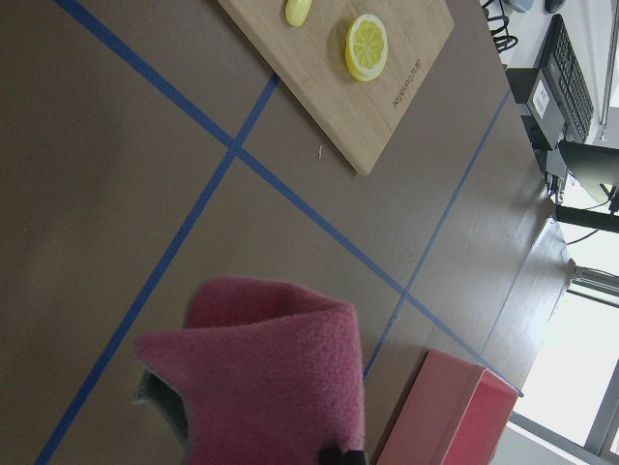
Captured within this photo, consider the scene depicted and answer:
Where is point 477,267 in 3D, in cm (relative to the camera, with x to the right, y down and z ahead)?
(31.7, 6.2, 85.2)

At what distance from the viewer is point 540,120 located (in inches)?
38.57

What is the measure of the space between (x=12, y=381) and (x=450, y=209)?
615 mm

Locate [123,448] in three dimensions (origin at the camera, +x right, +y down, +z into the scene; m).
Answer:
(-0.173, 0.198, 0.417)

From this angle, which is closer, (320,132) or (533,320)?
(320,132)

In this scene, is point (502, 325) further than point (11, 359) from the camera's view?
Yes

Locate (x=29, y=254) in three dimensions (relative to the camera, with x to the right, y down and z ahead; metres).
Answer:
(-0.202, 0.014, 0.323)

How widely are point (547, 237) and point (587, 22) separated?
577 millimetres

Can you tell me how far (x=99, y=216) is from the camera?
351mm

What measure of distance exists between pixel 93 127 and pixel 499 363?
1037 mm

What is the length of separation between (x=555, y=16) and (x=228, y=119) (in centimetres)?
97.0

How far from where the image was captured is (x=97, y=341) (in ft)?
1.228

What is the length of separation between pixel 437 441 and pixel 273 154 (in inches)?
21.30

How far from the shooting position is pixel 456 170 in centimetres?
70.8

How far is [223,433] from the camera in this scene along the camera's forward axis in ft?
0.562

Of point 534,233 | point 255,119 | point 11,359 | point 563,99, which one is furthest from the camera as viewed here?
point 563,99

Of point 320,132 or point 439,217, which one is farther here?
point 439,217

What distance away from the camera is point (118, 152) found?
13.72 inches

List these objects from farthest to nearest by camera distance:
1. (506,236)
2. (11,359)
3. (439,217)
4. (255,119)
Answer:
1. (506,236)
2. (439,217)
3. (255,119)
4. (11,359)

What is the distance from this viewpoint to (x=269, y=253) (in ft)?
1.581

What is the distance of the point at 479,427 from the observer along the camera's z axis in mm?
907

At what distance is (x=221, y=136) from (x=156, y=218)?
94 millimetres

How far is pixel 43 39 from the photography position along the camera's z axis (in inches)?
11.68
